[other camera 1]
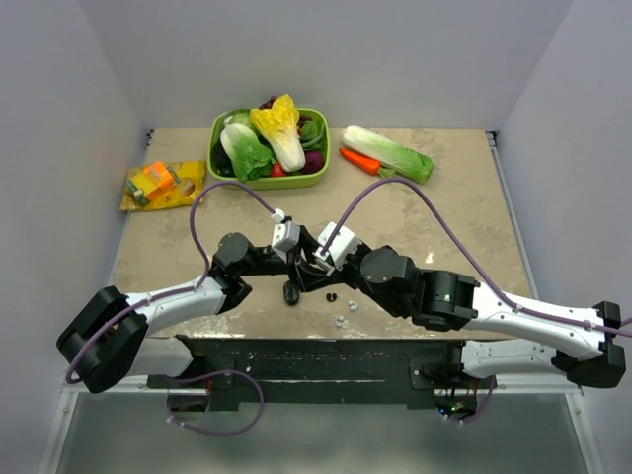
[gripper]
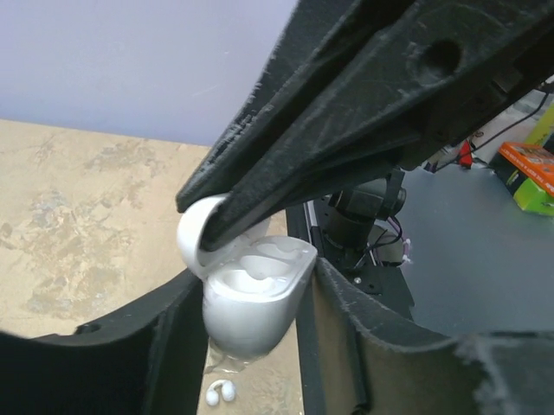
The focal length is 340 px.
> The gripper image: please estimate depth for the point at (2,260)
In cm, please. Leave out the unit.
39.1
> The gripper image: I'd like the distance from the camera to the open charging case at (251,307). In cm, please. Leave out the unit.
8.7
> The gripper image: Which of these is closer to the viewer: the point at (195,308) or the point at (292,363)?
point at (195,308)
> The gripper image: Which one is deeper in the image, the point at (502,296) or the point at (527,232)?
point at (527,232)
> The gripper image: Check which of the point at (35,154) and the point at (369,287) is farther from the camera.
point at (35,154)
